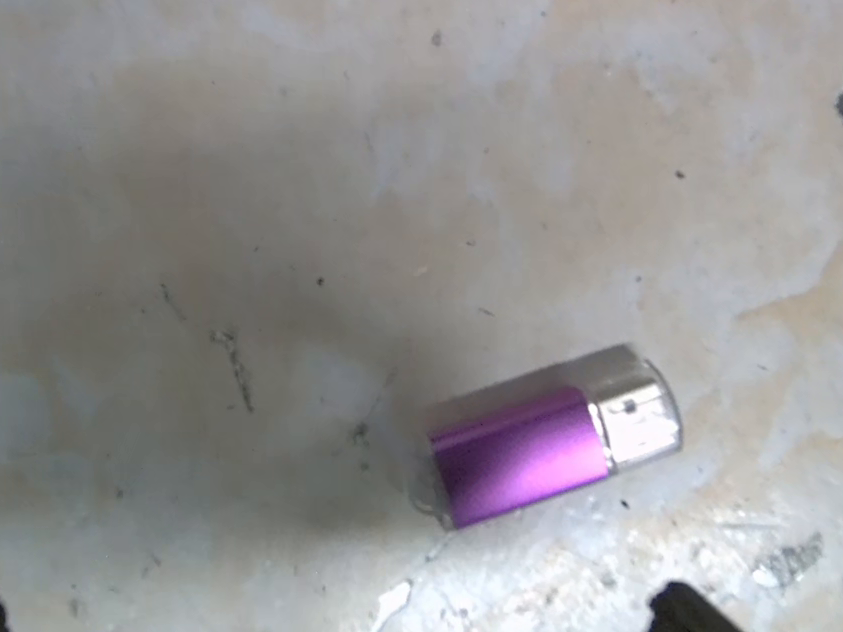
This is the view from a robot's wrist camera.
Q1. how long is the thing, the purple usb flash drive at <593, 425>
[centimetres] Number only.
A1. 4.7

Q2. depth from camera for the purple usb flash drive at <593, 425>
[centimetres] Number only.
A2. 12.7

